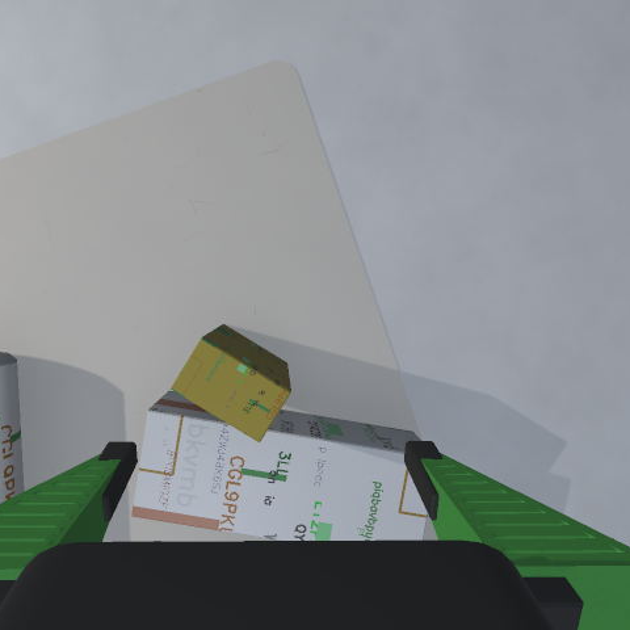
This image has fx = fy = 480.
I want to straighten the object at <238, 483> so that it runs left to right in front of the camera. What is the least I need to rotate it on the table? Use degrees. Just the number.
10
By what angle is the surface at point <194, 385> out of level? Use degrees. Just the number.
0
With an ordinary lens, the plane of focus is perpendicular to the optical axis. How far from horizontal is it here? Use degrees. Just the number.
5
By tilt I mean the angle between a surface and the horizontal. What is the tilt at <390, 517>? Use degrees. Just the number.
0
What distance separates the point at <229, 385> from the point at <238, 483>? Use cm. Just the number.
7.5
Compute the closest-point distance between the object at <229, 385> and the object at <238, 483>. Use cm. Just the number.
0.5
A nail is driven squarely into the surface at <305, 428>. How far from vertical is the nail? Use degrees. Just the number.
90
